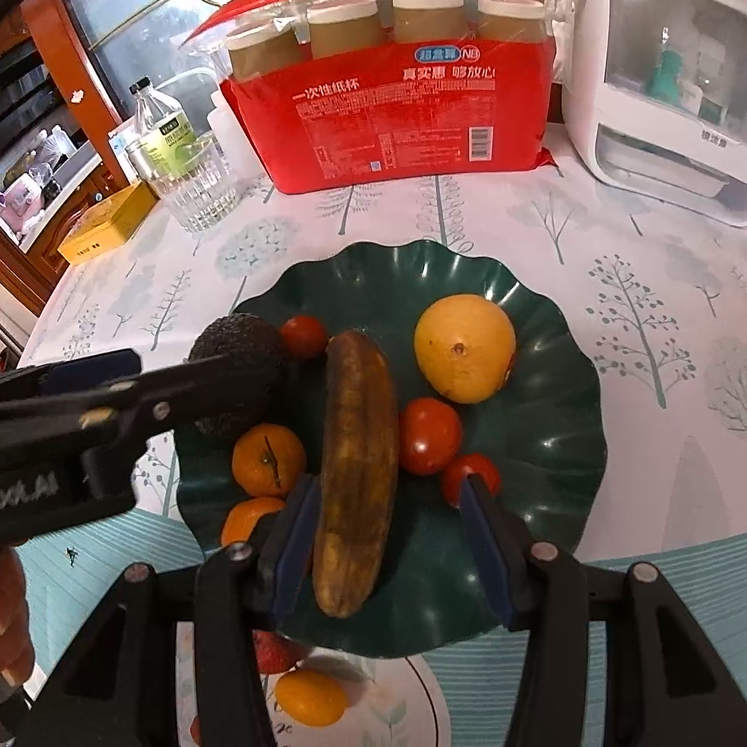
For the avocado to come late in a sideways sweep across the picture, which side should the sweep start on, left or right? right
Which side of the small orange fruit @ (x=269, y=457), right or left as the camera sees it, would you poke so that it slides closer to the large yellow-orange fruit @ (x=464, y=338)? left
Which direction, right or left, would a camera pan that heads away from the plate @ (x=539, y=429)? left
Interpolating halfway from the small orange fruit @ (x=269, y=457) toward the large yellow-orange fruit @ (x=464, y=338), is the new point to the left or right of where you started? right
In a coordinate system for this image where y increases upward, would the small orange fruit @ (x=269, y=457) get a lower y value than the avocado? yes
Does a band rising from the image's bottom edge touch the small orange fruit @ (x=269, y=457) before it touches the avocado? yes
